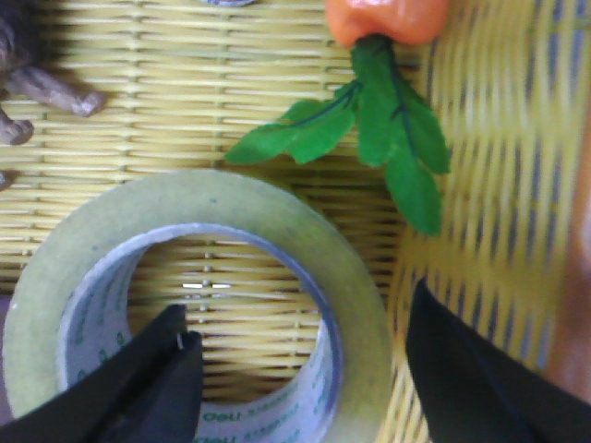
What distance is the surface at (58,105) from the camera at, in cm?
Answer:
17.0 centimetres.
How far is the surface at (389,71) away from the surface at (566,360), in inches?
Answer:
3.8 inches.
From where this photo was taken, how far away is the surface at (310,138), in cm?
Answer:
14.4 centimetres.
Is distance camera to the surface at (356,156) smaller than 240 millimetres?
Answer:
Yes.
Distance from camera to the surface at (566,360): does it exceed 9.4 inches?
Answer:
No.
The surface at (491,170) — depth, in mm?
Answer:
136 millimetres.
